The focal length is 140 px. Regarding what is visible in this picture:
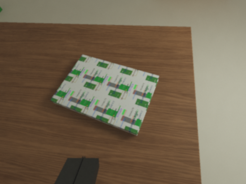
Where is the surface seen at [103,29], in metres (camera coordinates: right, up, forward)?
(-0.068, 0.222, 0.533)

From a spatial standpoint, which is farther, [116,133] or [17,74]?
[17,74]

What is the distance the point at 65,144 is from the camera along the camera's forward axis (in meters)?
0.348

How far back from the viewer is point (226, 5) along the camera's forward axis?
1543mm

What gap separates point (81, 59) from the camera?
1.479 ft

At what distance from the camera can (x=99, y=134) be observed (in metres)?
0.350

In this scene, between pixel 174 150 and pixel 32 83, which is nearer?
pixel 174 150

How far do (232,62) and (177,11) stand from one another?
812 millimetres

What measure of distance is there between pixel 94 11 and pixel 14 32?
1370 millimetres

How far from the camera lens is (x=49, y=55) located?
1.644 ft

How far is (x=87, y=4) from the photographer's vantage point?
72.58 inches

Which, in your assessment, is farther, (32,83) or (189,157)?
(32,83)

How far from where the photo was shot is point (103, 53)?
0.477 metres

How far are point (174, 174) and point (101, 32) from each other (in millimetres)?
486

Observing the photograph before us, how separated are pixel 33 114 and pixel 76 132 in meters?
0.135

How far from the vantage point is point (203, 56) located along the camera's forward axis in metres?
1.254

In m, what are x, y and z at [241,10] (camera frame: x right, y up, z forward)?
(1.234, 0.859, 1.485)
